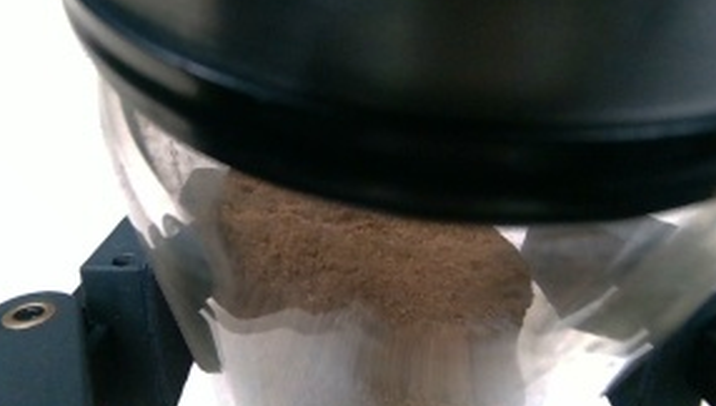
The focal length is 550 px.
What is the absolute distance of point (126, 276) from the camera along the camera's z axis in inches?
2.86

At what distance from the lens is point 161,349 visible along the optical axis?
75 millimetres

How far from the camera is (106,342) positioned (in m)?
0.072

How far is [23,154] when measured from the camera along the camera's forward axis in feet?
0.790

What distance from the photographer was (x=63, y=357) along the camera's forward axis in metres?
0.062

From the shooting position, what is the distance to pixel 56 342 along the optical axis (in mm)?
63

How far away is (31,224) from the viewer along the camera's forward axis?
214 mm

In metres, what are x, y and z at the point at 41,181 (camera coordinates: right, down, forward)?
(-0.138, -0.009, 0.229)

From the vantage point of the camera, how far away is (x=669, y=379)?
3.12 inches

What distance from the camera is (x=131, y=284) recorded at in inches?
2.87
